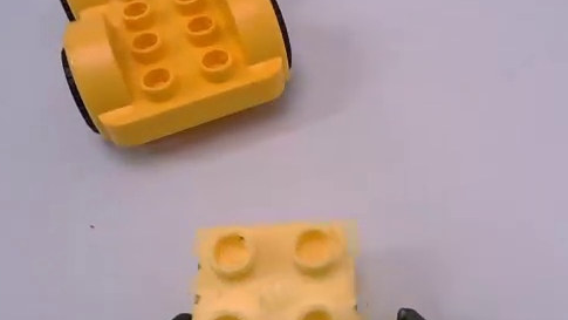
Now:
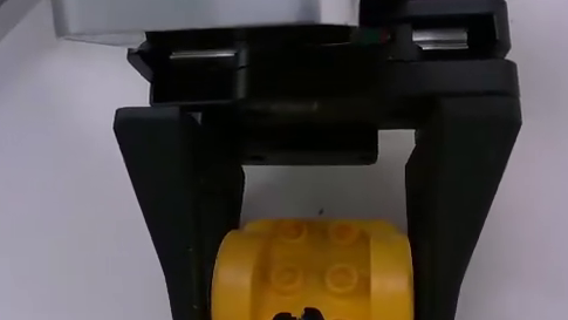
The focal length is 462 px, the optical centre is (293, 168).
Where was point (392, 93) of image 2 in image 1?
moved
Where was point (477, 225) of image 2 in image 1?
moved
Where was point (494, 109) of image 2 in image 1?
out of view
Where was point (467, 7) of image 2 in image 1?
moved
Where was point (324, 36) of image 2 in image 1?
out of view
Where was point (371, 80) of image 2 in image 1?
out of view
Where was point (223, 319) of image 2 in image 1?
out of view
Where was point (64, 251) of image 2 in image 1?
out of view
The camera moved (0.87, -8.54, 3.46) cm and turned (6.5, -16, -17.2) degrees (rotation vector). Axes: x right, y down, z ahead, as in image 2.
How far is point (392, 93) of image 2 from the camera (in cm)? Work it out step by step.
Same point in image 1: it moved, so can't triangulate
Depth by eye ≈ 10.6 cm
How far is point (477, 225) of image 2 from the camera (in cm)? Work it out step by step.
Same point in image 1: it moved, so can't triangulate
Depth by eye ≈ 10.9 cm
